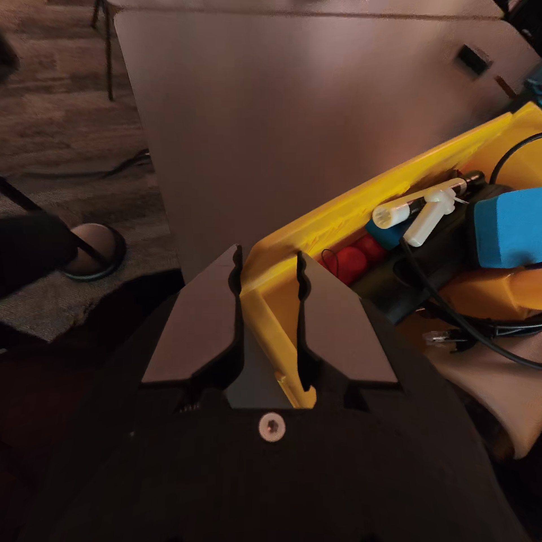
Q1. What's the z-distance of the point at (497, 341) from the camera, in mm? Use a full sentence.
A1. The point at (497, 341) lies at roughly 154 millimeters from the camera.

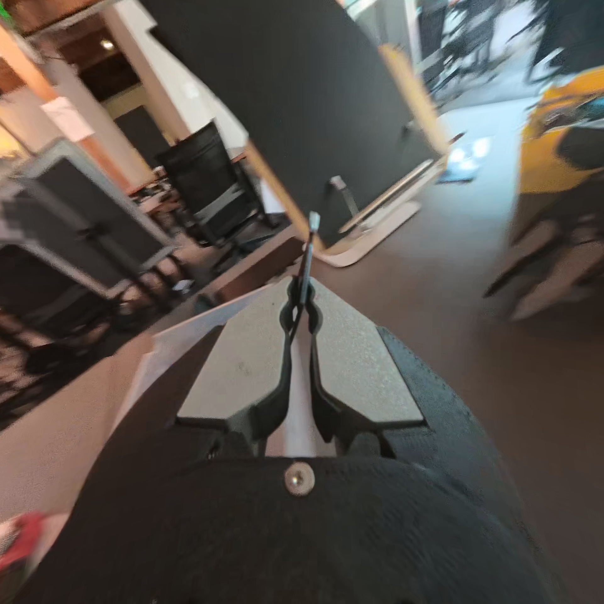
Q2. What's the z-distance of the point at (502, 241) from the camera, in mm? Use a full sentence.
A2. The point at (502, 241) lies at roughly 390 millimeters from the camera.

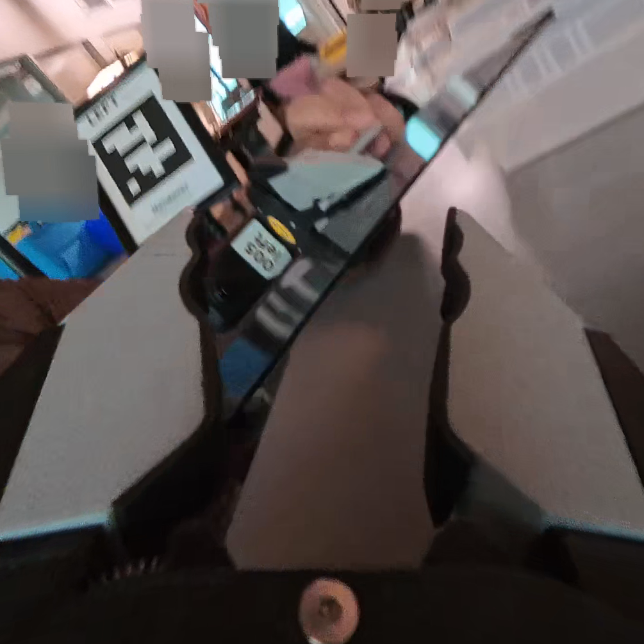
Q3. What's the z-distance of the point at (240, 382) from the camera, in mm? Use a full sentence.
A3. The point at (240, 382) lies at roughly 344 millimeters from the camera.

